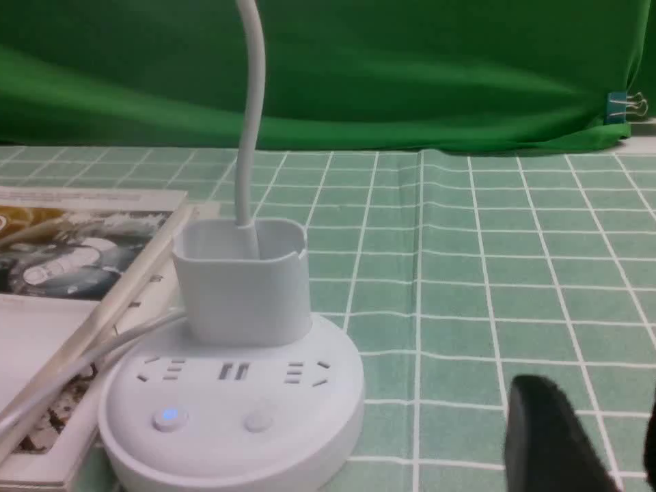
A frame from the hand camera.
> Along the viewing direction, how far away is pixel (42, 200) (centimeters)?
Close to 50 cm.
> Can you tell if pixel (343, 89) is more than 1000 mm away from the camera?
no
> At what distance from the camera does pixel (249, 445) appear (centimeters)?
Its depth is about 29 cm.
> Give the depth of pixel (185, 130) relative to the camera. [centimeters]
The camera is 66 cm from pixel (185, 130).
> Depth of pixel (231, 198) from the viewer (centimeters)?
Pixel (231, 198) sits about 57 cm away.
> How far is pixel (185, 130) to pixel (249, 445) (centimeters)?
It comes to 44 cm.
